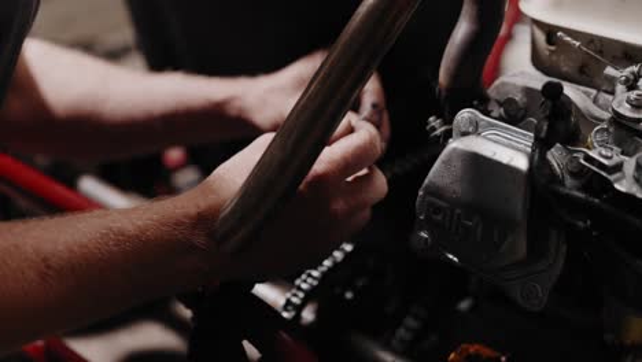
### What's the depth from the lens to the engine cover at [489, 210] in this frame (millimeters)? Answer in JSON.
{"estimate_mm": 632}

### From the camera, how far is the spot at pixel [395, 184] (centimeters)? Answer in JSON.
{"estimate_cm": 79.4}

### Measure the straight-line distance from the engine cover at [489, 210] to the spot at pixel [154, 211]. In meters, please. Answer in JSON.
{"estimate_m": 0.215}

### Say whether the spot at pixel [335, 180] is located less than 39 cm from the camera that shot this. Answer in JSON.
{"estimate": false}

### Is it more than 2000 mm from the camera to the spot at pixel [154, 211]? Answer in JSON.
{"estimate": false}

